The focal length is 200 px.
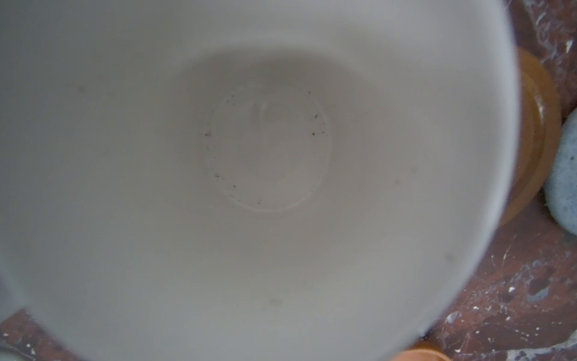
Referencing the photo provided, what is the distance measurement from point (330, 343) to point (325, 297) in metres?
0.012

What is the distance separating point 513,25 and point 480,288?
0.549 ft

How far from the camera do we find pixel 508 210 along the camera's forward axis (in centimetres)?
13.1

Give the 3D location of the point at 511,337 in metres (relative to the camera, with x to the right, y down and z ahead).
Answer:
(0.183, 0.120, 0.165)

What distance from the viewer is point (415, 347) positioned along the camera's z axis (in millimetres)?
146

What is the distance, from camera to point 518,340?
0.545ft

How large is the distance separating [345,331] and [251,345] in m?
0.024

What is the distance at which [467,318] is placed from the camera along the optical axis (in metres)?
0.159

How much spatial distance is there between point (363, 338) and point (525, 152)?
0.525 ft

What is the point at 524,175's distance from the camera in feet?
0.419

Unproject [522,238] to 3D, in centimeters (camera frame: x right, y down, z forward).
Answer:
(17.2, 4.0, 14.8)

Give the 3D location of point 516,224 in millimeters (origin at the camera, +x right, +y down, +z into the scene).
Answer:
(164, 30, 146)

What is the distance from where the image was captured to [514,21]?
12.0 centimetres

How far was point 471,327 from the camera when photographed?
0.528ft

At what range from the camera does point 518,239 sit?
0.148 metres

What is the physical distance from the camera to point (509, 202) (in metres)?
0.131

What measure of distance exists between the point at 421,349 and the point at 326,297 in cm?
14.5
